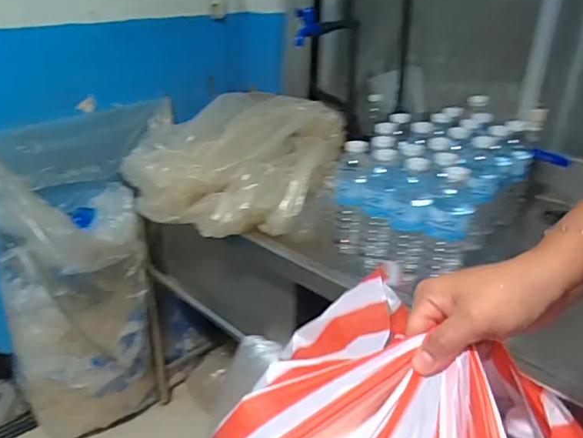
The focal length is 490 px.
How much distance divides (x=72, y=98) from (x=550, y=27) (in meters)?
1.226

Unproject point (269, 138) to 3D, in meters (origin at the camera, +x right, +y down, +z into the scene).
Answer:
(-0.052, -0.170, 1.048)

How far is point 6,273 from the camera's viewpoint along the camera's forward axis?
126.8 cm

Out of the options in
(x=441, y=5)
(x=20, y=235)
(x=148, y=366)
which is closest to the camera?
(x=20, y=235)

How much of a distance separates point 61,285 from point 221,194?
55.6cm

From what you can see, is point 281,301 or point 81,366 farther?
point 81,366

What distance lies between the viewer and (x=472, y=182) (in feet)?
2.935

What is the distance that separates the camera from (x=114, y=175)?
1448 millimetres

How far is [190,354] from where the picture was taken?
1676 mm

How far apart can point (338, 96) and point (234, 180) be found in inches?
29.84

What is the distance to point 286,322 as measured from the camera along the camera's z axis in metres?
1.073

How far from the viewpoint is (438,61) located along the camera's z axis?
1.366 metres

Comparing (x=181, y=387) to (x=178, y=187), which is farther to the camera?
(x=181, y=387)

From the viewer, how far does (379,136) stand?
906 millimetres

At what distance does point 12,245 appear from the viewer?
4.001 feet

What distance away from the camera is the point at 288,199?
0.932 metres

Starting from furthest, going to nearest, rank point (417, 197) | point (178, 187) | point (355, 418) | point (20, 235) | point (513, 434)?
1. point (20, 235)
2. point (178, 187)
3. point (417, 197)
4. point (513, 434)
5. point (355, 418)

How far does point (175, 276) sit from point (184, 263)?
0.097 meters

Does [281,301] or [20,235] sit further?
[20,235]

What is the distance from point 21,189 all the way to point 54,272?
0.758ft

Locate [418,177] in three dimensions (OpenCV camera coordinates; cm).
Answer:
(19.3, -6.5, 80.1)

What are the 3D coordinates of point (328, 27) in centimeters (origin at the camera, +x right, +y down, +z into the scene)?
(8.2, -45.3, 118.5)

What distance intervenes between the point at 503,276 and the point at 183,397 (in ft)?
5.003
